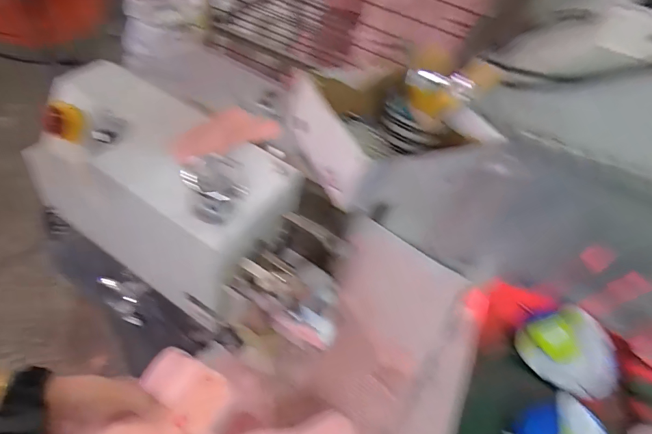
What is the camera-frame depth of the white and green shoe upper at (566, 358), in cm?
68.8
